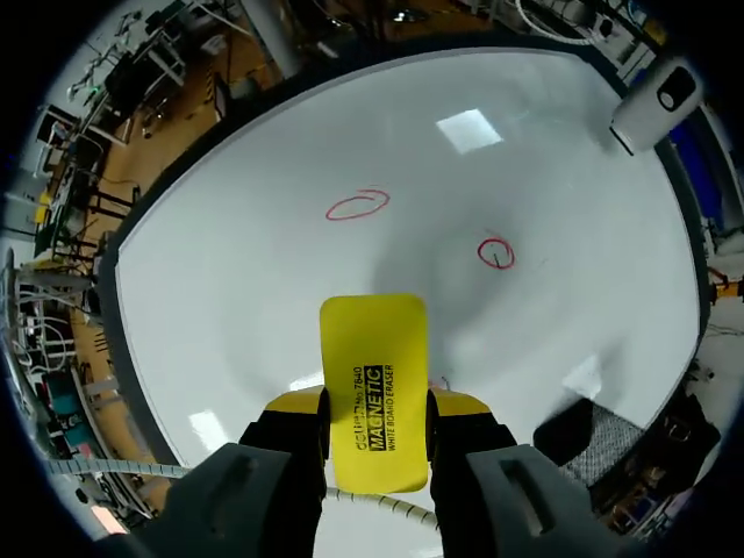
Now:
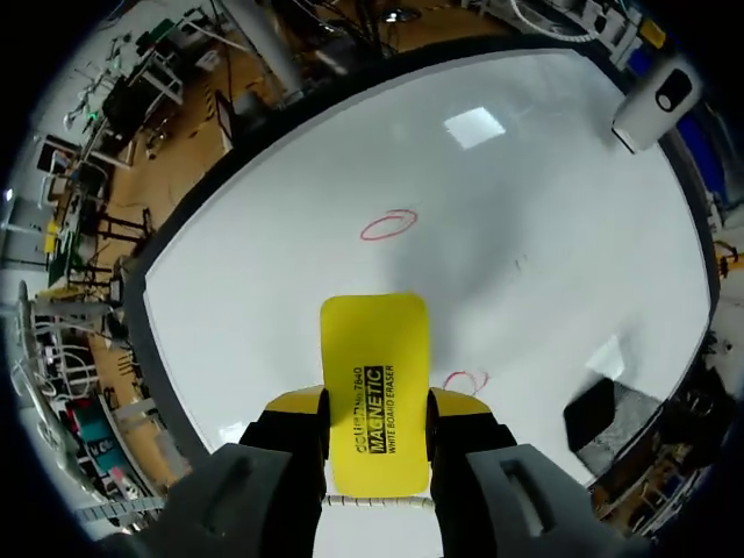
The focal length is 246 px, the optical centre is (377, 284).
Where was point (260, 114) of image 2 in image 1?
[255, 98]
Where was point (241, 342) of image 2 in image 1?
[196, 321]
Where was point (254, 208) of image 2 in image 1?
[224, 183]
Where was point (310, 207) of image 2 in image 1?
[278, 184]
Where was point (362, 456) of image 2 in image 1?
moved
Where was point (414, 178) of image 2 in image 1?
[389, 160]
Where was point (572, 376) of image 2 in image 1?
[550, 390]
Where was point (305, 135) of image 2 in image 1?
[285, 113]
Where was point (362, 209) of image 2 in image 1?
[329, 189]
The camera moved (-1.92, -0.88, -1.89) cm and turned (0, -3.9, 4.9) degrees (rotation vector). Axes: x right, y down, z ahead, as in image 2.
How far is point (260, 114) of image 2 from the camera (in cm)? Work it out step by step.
Same point in image 1: (255, 98)
Lens distortion: too large to triangulate
Estimated depth ~ 77.0 cm
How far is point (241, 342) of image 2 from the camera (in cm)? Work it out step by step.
Same point in image 1: (196, 321)
Lens distortion: too large to triangulate
Estimated depth ~ 22.2 cm
